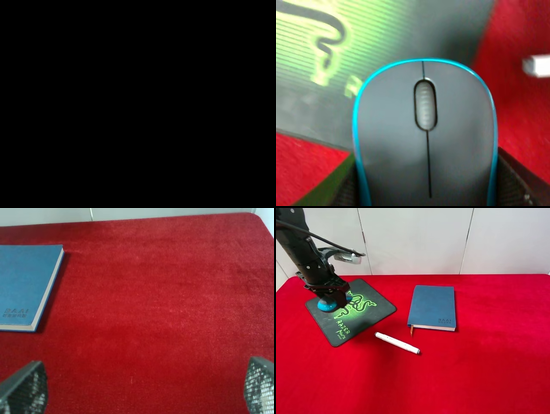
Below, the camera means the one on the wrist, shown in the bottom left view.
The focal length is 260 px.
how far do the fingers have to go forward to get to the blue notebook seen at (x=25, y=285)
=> around 360 millimeters
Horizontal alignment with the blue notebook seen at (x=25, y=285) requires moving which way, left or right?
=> left
